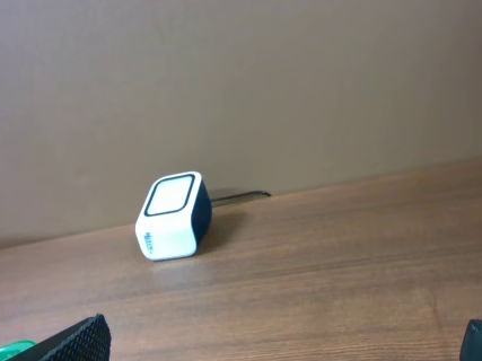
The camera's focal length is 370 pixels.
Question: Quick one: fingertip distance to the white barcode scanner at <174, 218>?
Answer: 17.5 inches away.

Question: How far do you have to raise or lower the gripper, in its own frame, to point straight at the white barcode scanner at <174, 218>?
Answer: Shift 6.4 inches down.

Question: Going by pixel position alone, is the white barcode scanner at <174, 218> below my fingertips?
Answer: No.

